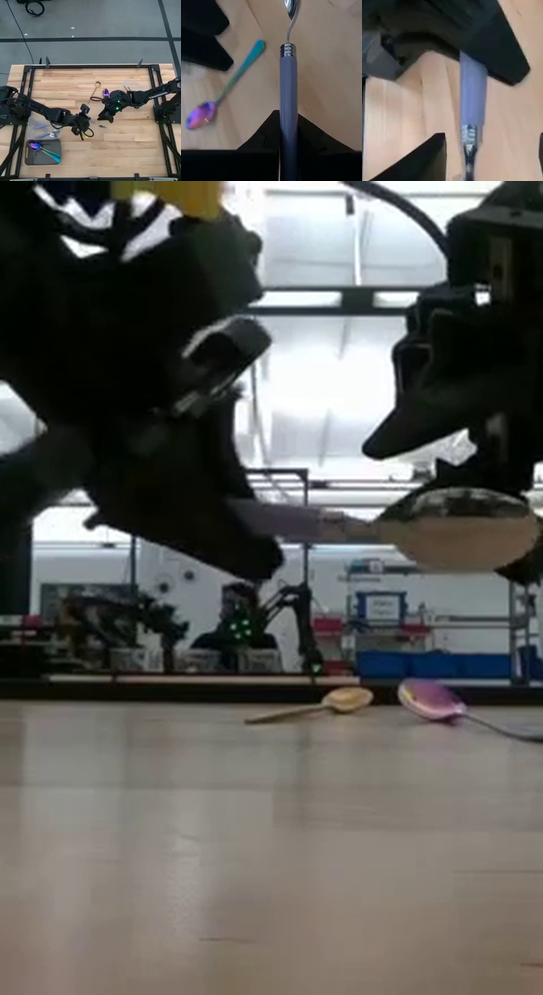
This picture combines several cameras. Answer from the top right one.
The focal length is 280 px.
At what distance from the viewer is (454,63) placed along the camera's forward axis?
32.9cm

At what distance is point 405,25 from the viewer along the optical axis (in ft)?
0.47

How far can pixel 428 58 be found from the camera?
37.5 centimetres

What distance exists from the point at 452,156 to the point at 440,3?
7.11 inches

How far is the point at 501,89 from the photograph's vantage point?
10.35 inches

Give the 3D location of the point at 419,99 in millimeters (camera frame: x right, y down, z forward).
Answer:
(-42, 12, 361)

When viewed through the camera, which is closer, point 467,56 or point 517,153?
point 467,56

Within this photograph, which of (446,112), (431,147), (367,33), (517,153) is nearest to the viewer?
(431,147)

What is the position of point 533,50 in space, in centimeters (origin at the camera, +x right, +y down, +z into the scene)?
(7.4, -3.7, 24.8)

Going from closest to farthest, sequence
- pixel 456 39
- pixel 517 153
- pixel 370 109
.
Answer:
pixel 456 39
pixel 517 153
pixel 370 109

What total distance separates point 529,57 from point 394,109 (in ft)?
0.73

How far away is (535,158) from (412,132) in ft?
0.58

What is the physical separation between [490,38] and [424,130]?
0.693 ft

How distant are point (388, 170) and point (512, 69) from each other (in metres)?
0.10

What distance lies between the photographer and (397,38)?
0.524ft

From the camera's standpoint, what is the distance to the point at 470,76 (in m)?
0.14

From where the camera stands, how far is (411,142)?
34.5cm

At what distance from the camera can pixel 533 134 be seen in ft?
0.73

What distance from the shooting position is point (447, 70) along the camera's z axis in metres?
0.34

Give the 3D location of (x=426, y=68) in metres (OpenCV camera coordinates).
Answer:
(-0.033, -0.029, 0.371)

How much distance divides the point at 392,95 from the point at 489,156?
0.21 m

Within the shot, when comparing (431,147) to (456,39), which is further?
(456,39)
